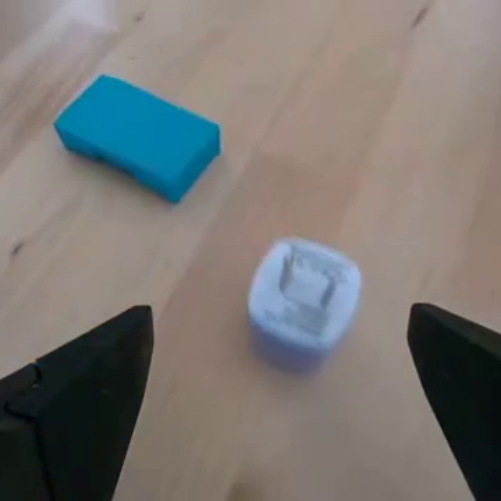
the teal block located at (138, 135) horizontal side vs hand: Left.
the pale lilac cube located at (306, 302) offset left or right of the jaws: Right 0.7 cm.
the teal block located at (138, 135) offset from fingertips along pointing direction: 9.2 cm.
